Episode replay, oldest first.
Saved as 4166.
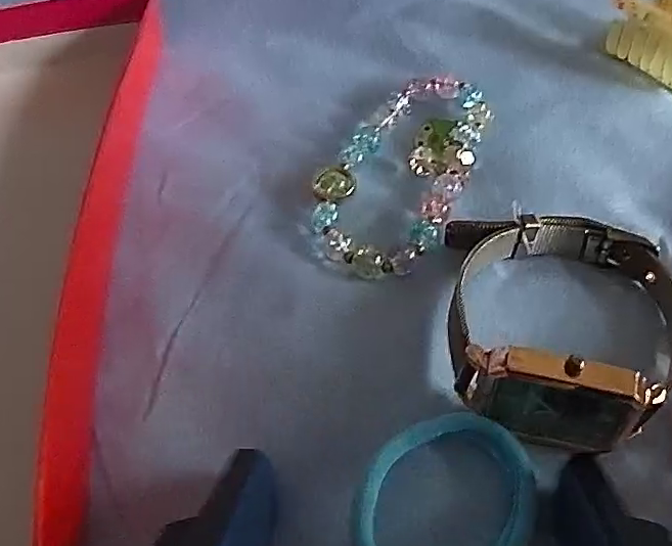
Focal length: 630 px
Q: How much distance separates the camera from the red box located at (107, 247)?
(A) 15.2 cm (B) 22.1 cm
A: A
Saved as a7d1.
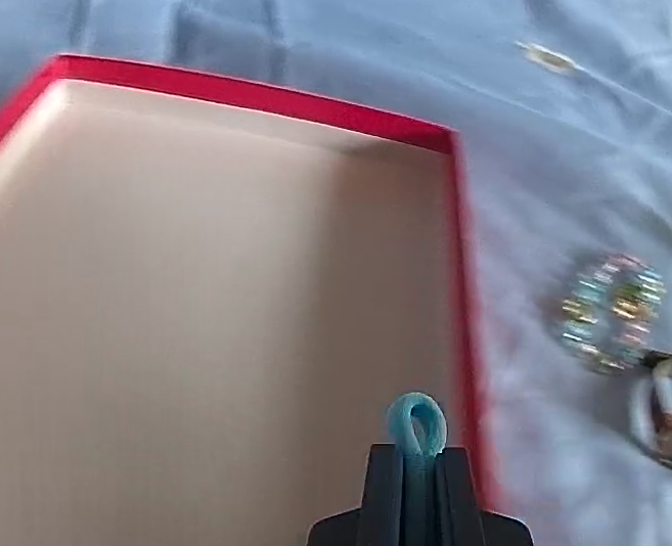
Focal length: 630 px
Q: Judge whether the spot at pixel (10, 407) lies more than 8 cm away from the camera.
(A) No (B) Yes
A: B
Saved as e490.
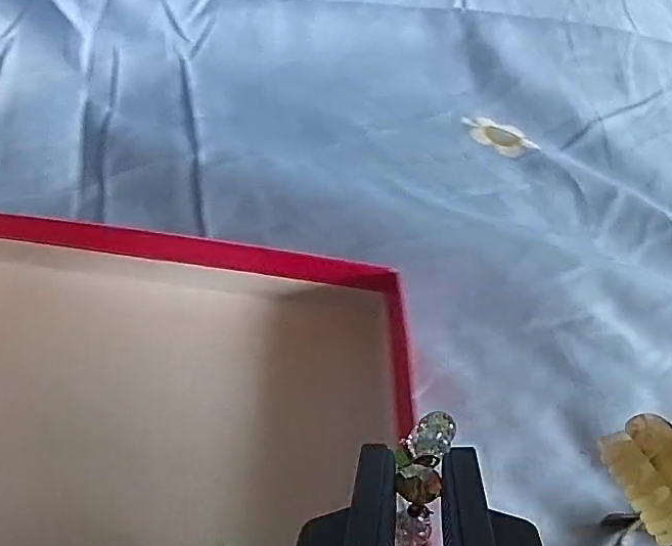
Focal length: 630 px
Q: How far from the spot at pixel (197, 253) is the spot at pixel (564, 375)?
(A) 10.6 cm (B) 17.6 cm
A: B
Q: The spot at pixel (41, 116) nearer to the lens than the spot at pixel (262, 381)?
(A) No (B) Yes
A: A
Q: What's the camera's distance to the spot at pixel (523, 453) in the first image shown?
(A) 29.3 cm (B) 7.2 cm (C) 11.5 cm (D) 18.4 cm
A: C
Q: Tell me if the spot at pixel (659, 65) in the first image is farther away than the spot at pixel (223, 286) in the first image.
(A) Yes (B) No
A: A
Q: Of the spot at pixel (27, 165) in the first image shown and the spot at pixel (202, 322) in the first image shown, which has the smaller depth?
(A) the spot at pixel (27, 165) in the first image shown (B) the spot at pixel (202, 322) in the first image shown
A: B
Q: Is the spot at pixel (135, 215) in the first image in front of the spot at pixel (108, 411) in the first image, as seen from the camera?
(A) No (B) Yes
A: A
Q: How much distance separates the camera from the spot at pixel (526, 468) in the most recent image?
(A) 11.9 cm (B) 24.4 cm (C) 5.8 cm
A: B
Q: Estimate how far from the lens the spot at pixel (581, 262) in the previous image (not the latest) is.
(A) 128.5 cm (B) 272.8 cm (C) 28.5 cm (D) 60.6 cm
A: C
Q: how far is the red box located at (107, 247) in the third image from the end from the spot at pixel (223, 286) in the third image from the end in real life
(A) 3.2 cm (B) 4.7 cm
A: A
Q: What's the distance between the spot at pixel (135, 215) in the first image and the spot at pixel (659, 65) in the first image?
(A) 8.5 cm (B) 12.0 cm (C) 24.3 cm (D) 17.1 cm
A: D
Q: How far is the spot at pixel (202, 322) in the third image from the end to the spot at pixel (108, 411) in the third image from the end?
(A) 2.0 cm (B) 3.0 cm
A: B
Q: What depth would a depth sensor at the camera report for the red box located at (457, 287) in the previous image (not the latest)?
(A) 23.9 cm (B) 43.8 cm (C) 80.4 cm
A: A
